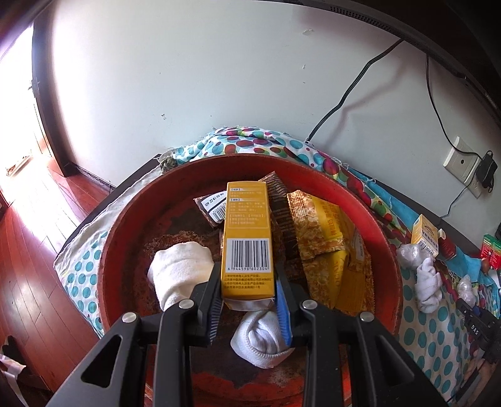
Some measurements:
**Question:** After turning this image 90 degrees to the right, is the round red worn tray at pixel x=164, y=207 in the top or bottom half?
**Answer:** Top

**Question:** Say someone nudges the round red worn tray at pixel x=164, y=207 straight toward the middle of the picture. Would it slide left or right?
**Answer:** Right

